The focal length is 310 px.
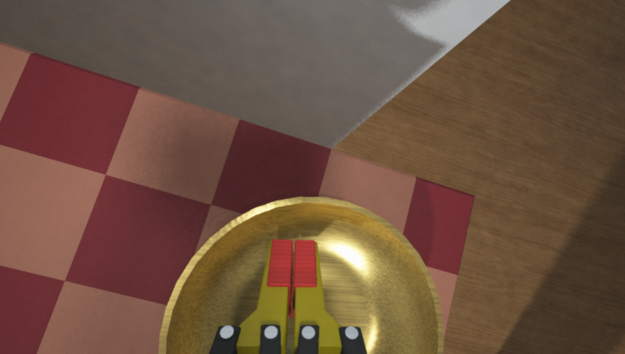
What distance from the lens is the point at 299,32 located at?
14.82 inches

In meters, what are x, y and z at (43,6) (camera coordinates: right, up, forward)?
(-0.437, 0.276, 0.507)

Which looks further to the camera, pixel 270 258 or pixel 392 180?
pixel 392 180

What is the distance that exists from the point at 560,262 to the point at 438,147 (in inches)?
26.14

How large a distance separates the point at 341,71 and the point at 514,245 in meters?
1.137

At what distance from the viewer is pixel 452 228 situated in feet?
0.649

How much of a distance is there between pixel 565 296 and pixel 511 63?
37.22 inches

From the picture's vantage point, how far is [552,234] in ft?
4.042

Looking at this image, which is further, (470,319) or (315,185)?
(470,319)

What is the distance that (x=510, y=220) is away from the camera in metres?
1.208

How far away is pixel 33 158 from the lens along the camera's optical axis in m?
0.163

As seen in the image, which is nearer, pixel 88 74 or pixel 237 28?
pixel 88 74

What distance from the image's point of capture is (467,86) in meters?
1.234

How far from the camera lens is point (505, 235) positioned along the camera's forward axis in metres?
1.198

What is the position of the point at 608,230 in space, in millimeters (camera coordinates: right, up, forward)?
(1208, -218, 1276)

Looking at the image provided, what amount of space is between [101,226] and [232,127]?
3.42 inches

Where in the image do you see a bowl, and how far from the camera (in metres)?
(352, 271), 0.180 metres

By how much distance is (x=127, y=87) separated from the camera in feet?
0.572
